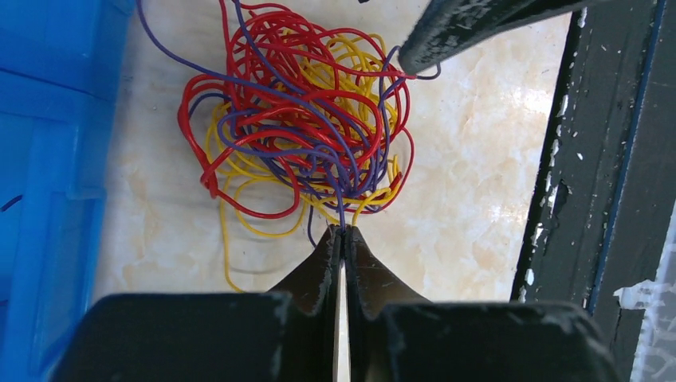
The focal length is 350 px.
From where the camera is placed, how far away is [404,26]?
0.21m

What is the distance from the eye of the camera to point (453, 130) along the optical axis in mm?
225

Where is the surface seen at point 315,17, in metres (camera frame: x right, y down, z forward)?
(-0.016, -0.101, 0.198)

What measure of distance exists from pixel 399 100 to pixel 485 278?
0.458 ft

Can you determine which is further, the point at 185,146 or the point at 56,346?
the point at 185,146

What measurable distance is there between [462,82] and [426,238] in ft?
0.34

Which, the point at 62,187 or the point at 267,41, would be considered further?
the point at 267,41

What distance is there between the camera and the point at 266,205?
20.3 cm

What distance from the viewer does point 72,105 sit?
127 mm

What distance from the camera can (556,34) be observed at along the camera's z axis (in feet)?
0.77

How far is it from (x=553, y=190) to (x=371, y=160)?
15.7 centimetres

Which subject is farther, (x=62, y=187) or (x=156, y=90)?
(x=156, y=90)

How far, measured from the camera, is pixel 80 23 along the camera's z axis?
0.13 meters

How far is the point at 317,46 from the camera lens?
177 millimetres

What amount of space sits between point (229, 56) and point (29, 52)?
7.9cm

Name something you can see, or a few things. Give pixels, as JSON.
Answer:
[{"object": "dark purple cable", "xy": [339, 203]}]

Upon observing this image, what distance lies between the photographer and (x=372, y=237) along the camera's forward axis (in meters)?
0.22

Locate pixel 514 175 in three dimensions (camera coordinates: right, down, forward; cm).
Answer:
(11.9, -1.1, 23.9)
